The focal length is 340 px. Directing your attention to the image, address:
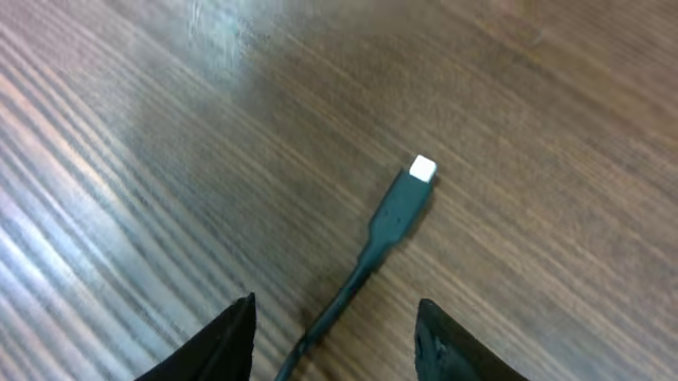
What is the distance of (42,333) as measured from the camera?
0.399ft

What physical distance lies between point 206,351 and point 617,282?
12.4cm

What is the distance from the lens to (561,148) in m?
0.118

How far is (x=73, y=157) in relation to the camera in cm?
13.3

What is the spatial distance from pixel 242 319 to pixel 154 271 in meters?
0.059

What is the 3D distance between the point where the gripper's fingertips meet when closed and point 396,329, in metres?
0.029

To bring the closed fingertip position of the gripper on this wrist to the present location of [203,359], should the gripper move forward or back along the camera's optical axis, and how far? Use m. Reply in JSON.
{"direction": "back", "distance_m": 0.034}

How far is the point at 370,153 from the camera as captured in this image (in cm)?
12.3

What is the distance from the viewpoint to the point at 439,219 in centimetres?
11.7

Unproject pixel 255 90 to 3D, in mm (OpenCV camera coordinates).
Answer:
(-31, -38, 132)

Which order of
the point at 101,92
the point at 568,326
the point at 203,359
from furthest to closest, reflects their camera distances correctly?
the point at 101,92 → the point at 568,326 → the point at 203,359

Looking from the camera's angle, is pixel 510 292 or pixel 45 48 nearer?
pixel 510 292

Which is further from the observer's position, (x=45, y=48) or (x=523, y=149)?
(x=45, y=48)

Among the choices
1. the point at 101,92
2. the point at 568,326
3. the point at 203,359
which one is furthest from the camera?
the point at 101,92

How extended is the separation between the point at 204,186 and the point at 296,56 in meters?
0.061

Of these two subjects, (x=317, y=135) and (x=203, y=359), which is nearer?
(x=203, y=359)

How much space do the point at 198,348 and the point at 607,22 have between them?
167mm

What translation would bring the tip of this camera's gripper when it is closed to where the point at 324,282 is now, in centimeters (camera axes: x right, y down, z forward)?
(-0.4, -0.3, 2.2)

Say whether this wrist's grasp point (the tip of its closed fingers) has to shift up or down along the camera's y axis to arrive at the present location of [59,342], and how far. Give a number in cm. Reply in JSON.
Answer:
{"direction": "down", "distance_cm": 1.9}

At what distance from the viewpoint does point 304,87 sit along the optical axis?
0.130 metres

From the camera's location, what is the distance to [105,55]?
0.140 metres

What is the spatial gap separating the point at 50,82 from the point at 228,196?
92 millimetres

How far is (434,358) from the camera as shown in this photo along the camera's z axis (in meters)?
0.077

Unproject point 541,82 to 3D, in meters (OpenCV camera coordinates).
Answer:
(0.074, -0.039, 0.123)

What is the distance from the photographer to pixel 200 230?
12.4 cm

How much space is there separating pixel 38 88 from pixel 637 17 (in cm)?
23.3

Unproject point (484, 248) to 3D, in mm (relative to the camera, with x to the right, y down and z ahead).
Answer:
(50, 20, 115)
